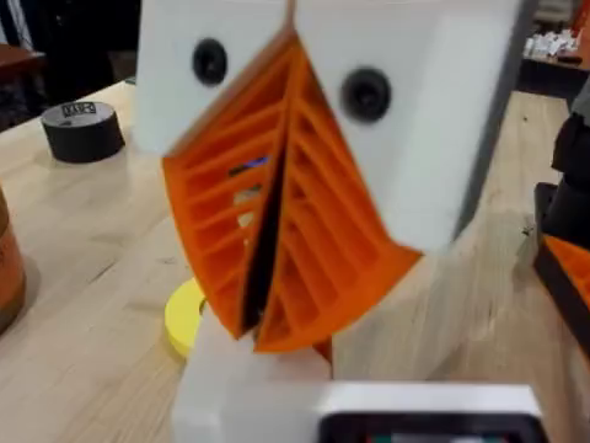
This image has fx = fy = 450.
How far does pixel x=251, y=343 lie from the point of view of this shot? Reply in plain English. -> I'd say 15.1 cm.
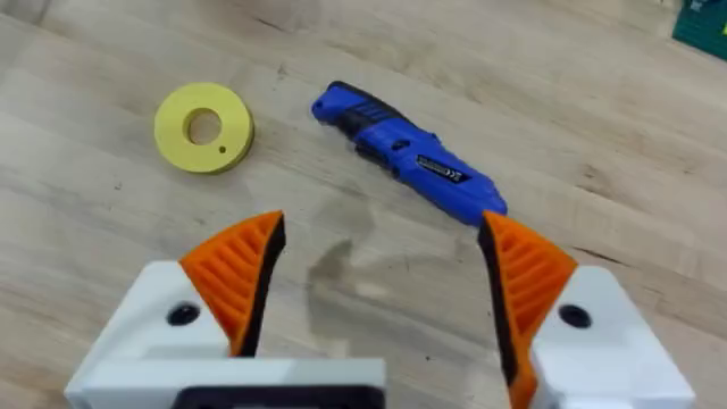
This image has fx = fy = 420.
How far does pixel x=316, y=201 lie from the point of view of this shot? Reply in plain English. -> I'd say 40.9 cm.
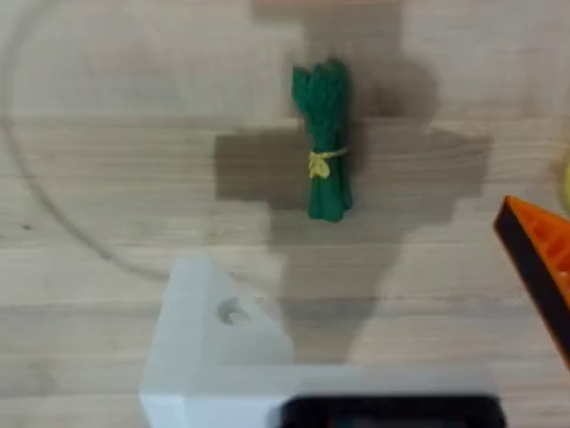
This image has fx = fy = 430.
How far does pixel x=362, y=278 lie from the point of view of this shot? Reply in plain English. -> I'd say 31.5 cm.
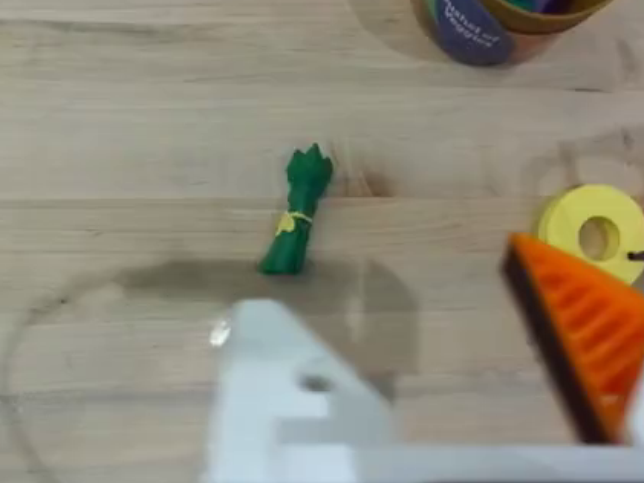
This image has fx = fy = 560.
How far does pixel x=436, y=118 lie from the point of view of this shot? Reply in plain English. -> I'd say 48.6 cm.
